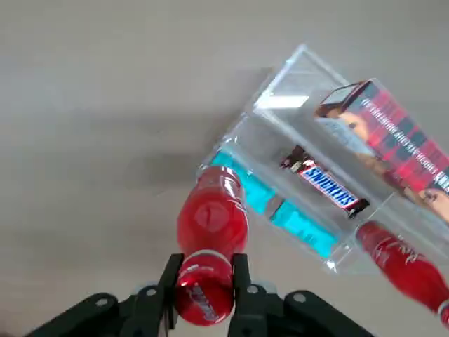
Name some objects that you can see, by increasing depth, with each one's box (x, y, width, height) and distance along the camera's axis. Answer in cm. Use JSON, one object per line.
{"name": "red plaid box", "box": [316, 79, 133, 143], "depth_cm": 23.5}
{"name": "clear plastic tray", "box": [200, 45, 249, 228], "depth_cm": 31.4}
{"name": "Snickers candy bar", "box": [281, 152, 89, 66], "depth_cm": 38.2}

